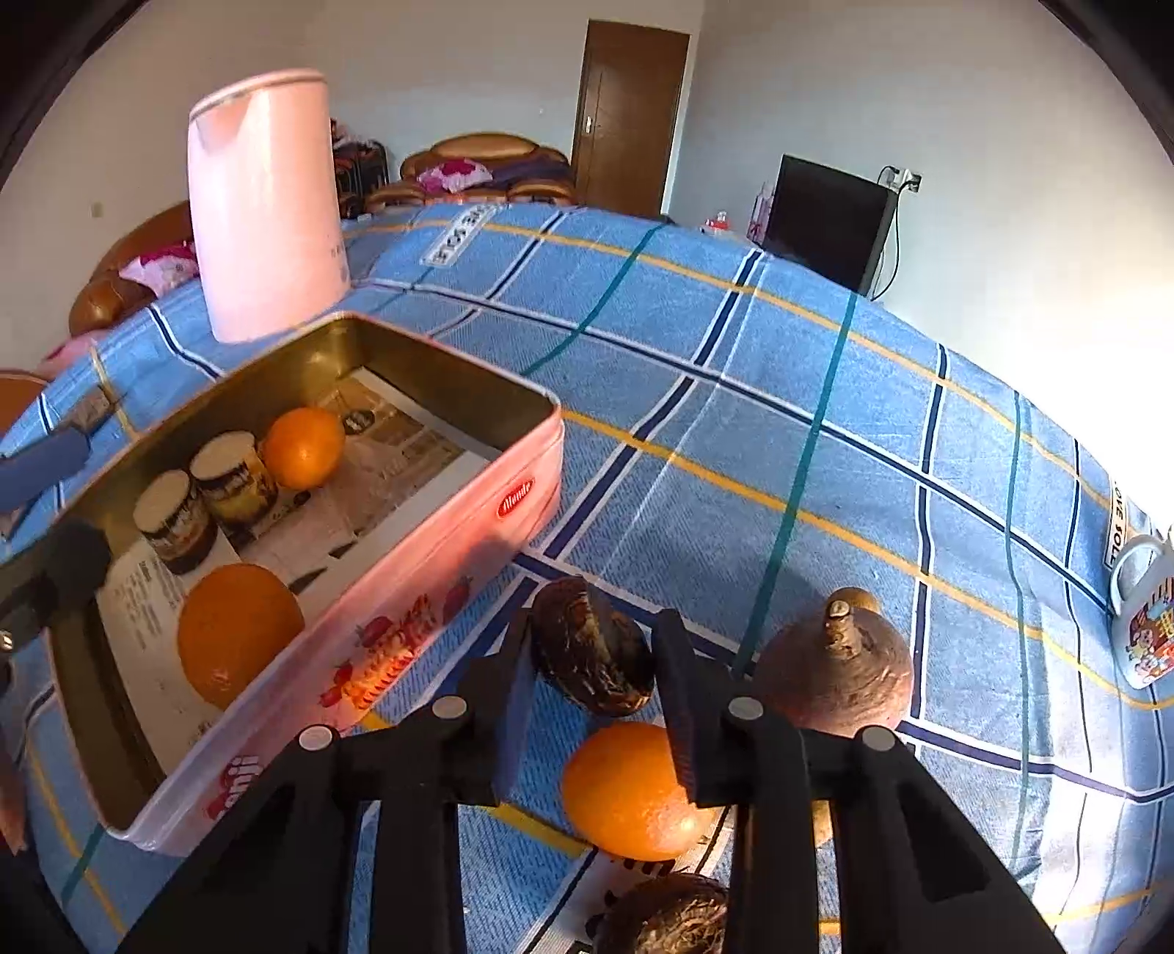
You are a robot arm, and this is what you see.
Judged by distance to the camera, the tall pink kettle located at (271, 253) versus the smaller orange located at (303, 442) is farther.
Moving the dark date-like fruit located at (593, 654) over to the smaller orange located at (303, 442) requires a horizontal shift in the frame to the left.
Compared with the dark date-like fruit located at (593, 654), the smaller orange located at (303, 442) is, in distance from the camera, farther.
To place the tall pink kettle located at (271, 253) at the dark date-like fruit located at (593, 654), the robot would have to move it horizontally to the right in the image.
